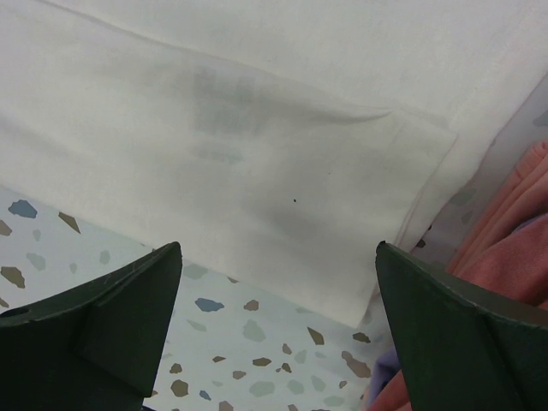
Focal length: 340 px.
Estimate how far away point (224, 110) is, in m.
0.182
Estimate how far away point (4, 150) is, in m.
0.200
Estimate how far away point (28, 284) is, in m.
0.237
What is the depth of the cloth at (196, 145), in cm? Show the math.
Actual size ≈ 12.0 cm
Opposite edges: (157, 245), (230, 61)
Size in pixels = √((230 - 157)² + (245 - 61)²) = 198 px
Distance = focal length × actual size / size in pixels = 340 × 12.0 / 198 = 20.6 cm
